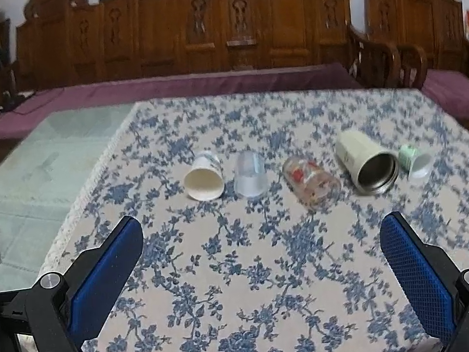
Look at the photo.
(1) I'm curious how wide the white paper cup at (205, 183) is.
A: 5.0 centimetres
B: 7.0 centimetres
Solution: B
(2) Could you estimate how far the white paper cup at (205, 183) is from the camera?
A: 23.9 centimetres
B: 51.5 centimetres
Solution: B
